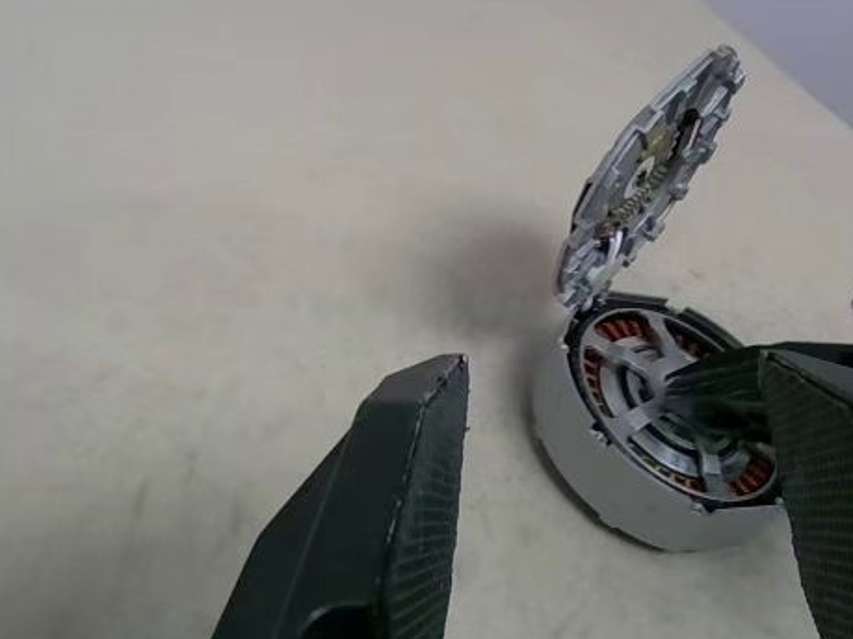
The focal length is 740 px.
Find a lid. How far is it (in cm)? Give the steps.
Location: (655, 162)
Endpoints: (558, 298), (735, 50)
Apparent size = sqrt((735 - 558)**2 + (298 - 50)**2) = 305 px
Physical size ~ 8.9 cm
Distance from the camera = focal length * physical size / apparent size = 740 * 8.9 / 305 = 21.6 cm
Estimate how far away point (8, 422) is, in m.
0.174
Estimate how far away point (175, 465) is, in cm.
18.5
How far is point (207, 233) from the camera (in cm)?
25.0
